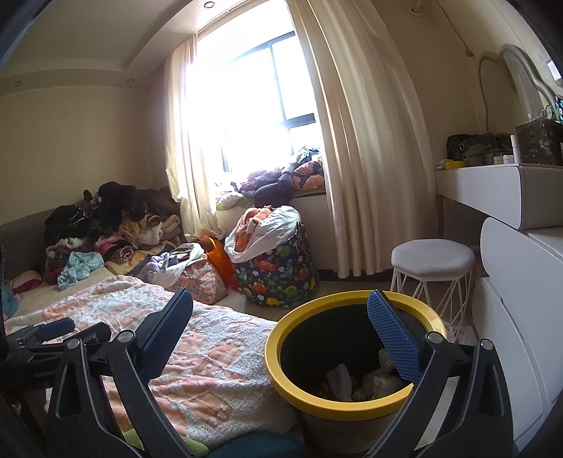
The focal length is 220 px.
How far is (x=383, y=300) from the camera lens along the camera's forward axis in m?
0.101

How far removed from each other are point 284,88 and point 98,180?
236.4 cm

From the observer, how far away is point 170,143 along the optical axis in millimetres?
1831

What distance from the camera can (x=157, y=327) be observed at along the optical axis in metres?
0.077

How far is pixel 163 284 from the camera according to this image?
127.1 cm

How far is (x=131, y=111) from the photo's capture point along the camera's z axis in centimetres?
206.3

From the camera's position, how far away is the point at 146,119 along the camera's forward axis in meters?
2.283

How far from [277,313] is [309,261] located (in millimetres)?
383

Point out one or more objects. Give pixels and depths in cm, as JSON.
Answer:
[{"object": "yellow-rimmed black bin", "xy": [281, 380], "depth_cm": 21.2}]

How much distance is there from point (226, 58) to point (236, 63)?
194 millimetres

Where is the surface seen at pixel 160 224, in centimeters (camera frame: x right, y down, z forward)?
(-103.8, -6.4, 166.6)

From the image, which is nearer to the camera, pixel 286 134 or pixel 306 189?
pixel 306 189

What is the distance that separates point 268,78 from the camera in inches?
81.43

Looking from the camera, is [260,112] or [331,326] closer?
[331,326]

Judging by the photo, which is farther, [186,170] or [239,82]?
[239,82]

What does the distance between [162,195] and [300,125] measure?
1562 millimetres

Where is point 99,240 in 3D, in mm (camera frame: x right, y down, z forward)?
(-1443, 73, 1277)

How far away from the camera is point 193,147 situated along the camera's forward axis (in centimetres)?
166.7
